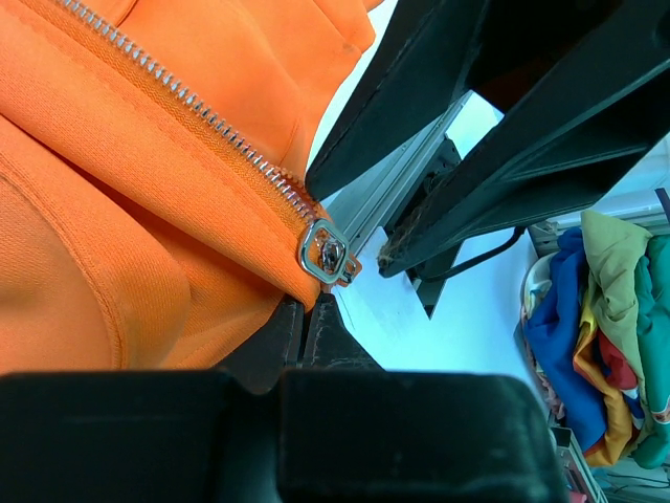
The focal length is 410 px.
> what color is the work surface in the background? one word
White
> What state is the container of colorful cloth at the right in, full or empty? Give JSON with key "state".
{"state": "full"}
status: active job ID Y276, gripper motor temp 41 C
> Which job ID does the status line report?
The active job ID is Y276.
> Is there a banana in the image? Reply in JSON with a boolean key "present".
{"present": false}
> Does the point at <332, 217> sit beyond the 0.2 meters mark from the camera? Reply YES or NO.
YES.
